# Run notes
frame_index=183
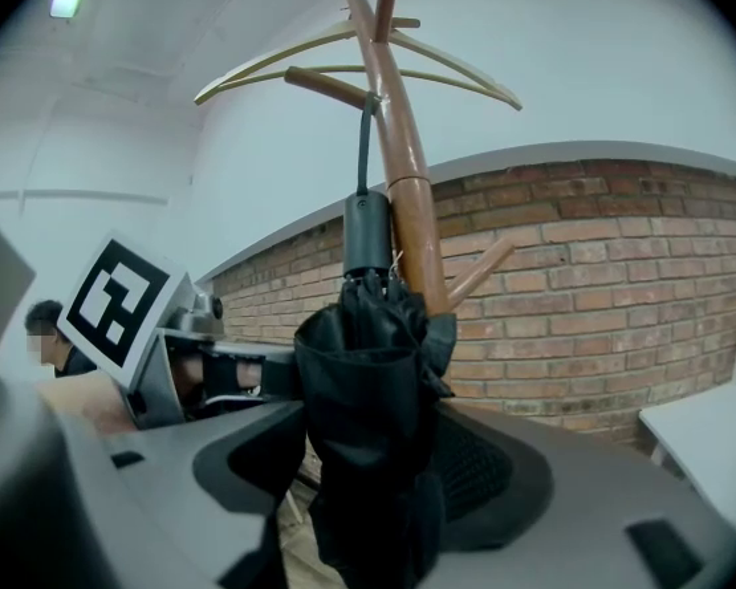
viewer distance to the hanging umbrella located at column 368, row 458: 71 millimeters
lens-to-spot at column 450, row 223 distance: 529 millimeters
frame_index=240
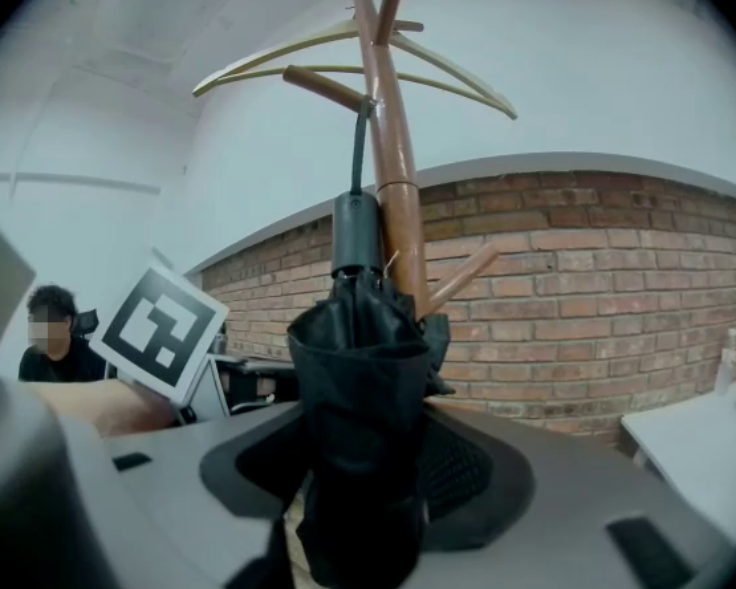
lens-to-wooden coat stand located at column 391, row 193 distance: 139 millimeters
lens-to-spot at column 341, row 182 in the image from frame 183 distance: 530 millimeters
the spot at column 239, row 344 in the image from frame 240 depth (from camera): 1046 millimeters
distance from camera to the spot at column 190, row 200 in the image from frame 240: 1091 millimeters
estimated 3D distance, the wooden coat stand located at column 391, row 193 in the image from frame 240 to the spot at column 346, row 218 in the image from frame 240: 40 millimeters
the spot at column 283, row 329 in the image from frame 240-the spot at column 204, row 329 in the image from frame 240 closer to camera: the spot at column 204, row 329 in the image from frame 240
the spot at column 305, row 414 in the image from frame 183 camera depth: 79 millimeters
